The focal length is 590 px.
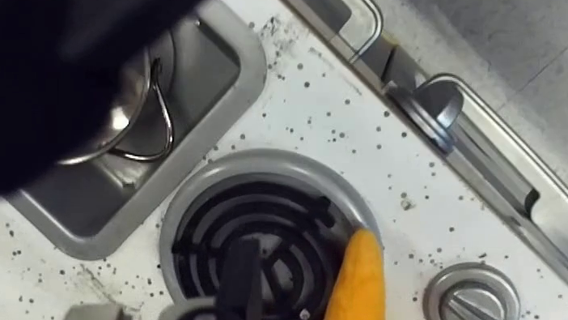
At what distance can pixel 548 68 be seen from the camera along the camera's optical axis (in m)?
0.816

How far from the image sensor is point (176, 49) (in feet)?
1.140

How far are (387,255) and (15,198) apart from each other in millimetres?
235

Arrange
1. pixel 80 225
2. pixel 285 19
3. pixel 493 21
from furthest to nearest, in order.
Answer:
pixel 493 21 > pixel 80 225 > pixel 285 19

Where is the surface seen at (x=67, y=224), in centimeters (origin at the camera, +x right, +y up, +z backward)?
(-13.6, -4.2, -38.6)

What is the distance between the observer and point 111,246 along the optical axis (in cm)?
38.2

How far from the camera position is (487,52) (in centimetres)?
83.0

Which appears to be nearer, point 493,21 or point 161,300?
point 161,300

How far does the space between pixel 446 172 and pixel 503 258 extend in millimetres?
59

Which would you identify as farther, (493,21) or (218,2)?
(493,21)

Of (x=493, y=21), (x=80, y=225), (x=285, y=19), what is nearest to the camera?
(x=285, y=19)

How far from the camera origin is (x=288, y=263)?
0.348m

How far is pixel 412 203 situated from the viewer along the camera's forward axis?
327mm

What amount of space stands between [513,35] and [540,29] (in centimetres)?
3.6

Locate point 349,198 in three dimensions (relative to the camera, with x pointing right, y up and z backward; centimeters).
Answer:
(3.7, -2.2, -32.9)

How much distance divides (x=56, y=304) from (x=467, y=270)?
0.880 ft

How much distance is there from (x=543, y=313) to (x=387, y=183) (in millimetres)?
115

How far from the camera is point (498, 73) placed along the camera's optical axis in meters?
0.832

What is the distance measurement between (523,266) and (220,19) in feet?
0.701

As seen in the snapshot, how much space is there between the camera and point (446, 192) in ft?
1.051

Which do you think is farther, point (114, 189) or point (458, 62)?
point (458, 62)

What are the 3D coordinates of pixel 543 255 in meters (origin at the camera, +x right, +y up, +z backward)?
(0.144, -0.053, -0.318)

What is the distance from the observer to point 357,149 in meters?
0.327
